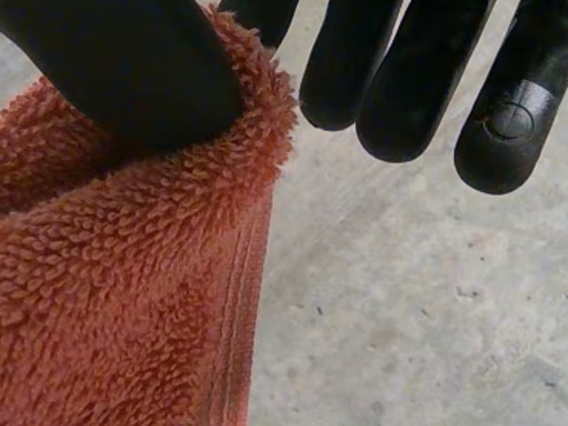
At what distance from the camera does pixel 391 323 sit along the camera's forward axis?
0.721 meters

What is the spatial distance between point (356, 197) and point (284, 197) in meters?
0.092

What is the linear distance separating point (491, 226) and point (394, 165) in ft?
0.462

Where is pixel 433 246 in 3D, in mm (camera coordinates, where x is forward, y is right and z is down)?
(735, 182, 41)

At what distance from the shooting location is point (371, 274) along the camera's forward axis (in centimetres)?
73.9

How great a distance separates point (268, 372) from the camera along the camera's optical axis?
730mm

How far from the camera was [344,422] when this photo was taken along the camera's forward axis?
2.306ft

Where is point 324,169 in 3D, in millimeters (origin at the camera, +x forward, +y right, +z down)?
(781, 52, -56)

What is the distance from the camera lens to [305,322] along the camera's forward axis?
73.7 cm

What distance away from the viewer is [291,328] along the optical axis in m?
0.738

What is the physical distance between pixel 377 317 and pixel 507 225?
193 mm

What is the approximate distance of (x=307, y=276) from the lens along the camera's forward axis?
0.751 meters

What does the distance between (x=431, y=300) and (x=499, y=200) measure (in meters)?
0.150

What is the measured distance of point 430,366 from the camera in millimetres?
702

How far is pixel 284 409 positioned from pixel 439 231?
0.919ft

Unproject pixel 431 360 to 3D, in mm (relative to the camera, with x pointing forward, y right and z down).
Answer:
(704, 171, 170)

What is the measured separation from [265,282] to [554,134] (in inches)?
16.04

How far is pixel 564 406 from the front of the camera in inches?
26.35
